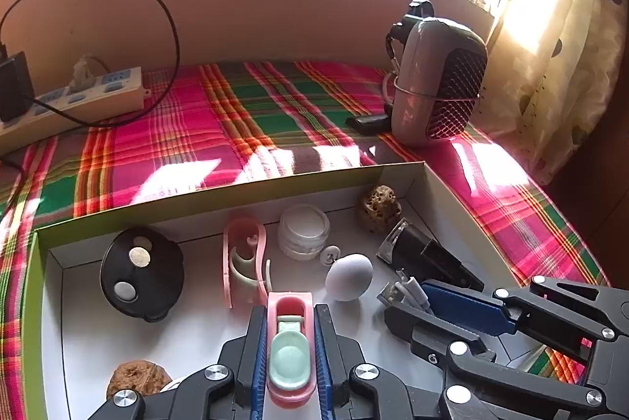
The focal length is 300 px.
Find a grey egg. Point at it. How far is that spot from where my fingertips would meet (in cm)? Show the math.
Where the fingertips would meet: at (288, 315), depth ≈ 13.1 cm
Grey egg: at (348, 277), depth ≈ 14.0 cm
Ahead = object depth - fingertip depth = 14.0 - 13.1 = 0.9 cm
Right of the fingertips ≈ 2.9 cm
Down from the fingertips ≈ -1.6 cm
Straight-line distance = √(ahead² + right² + down²) = √(0.9² + 2.9² + (-1.6)²) = 3.4 cm
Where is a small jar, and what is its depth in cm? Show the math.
Position in the image: (305, 230)
Edges: (297, 259), (308, 205)
Size in the image = √((308 - 297)² + (259 - 205)²) = 55 px
Real size ≈ 3.1 cm
Depth = focal length × real size / size in the image = 300 × 3.1 / 55 = 16.9 cm
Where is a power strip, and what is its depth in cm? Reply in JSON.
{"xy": [61, 106], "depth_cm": 21.2}
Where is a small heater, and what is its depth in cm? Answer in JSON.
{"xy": [440, 82], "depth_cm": 20.6}
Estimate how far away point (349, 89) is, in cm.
34.8
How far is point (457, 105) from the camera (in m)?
0.236
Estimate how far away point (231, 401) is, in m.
0.071
